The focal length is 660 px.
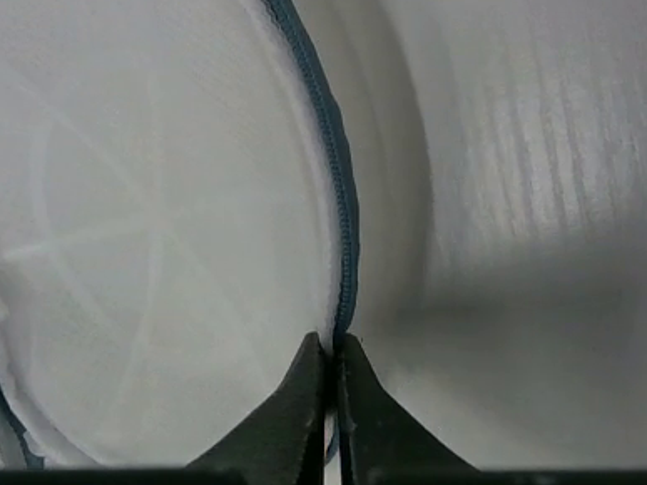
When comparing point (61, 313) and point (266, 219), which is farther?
point (61, 313)

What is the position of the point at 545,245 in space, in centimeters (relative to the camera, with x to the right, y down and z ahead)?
(4.2, 0.0, 12.1)

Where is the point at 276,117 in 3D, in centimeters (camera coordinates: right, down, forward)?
(-1.0, -2.7, 14.6)

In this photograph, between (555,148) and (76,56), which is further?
(76,56)

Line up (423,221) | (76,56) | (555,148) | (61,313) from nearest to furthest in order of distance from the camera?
(555,148), (423,221), (76,56), (61,313)

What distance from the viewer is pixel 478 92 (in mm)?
122

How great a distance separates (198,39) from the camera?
15.2 centimetres

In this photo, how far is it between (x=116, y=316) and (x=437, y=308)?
0.336 ft

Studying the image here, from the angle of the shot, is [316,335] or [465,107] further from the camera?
[316,335]

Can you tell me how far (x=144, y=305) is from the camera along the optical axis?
187 millimetres

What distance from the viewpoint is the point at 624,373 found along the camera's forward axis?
0.385 feet

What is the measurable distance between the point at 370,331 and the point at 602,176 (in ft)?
0.21

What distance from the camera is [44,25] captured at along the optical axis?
178mm

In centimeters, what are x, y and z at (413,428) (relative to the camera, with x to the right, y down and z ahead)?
(1.3, 2.6, 9.1)

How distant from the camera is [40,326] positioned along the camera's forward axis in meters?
0.21

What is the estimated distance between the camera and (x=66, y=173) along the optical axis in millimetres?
191

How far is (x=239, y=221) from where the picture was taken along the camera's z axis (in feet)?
0.52

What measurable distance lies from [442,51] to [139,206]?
0.09 metres

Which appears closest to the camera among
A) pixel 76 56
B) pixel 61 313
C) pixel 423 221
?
pixel 423 221

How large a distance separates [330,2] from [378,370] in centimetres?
8.2

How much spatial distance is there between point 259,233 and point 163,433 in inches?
2.99

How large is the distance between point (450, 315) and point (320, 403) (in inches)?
1.80

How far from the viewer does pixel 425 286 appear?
140 millimetres
